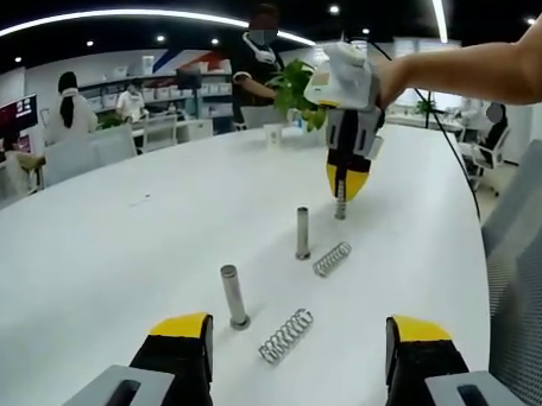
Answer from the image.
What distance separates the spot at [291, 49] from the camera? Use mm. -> 5094 millimetres
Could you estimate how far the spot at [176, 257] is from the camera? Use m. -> 0.289 metres
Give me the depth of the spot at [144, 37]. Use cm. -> 365.2 centimetres
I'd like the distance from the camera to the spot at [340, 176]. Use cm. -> 33.5 centimetres
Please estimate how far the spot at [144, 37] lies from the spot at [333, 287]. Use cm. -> 540.4 centimetres
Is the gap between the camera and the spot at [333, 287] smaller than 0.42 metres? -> yep
